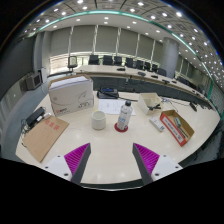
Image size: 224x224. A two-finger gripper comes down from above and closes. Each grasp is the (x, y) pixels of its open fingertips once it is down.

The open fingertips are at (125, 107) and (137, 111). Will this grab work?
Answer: No

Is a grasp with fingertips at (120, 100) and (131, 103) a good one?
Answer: No

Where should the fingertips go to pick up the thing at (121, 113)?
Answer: [[120, 106], [134, 108]]

